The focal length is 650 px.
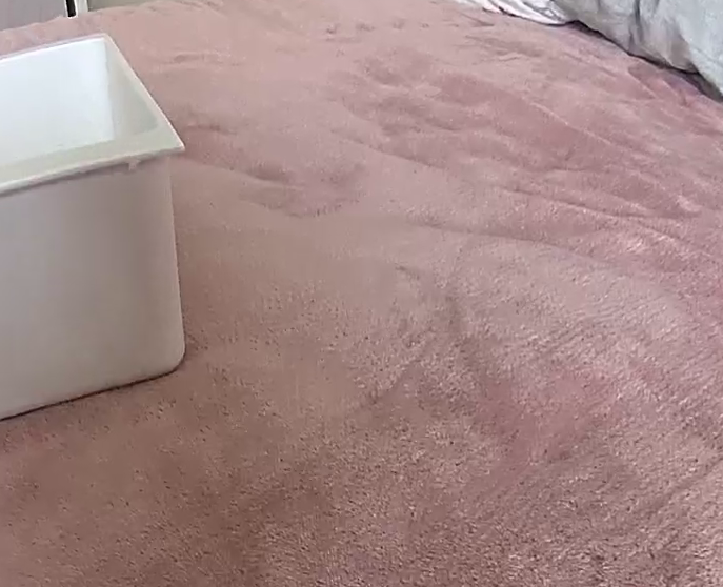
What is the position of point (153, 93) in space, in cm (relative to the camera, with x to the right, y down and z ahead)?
(-15.7, -16.6, 48.0)

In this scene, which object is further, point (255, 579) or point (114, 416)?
point (114, 416)

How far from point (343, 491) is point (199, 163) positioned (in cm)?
26.4

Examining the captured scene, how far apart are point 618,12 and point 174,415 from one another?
2.557 feet

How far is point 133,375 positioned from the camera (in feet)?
0.751

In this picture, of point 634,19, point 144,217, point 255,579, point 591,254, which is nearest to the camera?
point 255,579

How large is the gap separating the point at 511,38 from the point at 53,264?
26.63 inches

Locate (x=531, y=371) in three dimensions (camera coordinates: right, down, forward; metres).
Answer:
(0.066, 0.028, 0.242)

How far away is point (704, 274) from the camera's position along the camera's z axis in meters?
0.322

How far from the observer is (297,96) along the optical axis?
19.45 inches

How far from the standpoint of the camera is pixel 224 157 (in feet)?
1.308

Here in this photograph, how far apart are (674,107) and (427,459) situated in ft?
1.952

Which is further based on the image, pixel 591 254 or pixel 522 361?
pixel 591 254

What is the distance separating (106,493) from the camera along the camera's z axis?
185 millimetres

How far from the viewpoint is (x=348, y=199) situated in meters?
0.363

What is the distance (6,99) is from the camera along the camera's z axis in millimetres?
289

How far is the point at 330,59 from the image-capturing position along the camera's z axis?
0.572 metres

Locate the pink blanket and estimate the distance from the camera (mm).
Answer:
(599, 391), 234 mm
